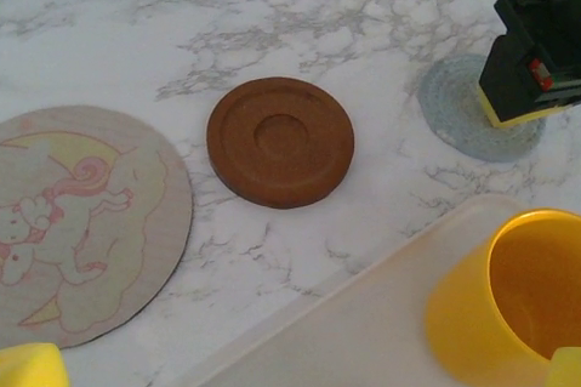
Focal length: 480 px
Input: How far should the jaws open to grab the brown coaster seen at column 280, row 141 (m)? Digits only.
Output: 0.108
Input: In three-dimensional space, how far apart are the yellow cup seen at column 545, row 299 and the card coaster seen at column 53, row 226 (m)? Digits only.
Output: 0.317
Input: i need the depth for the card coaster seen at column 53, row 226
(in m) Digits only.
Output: 0.312
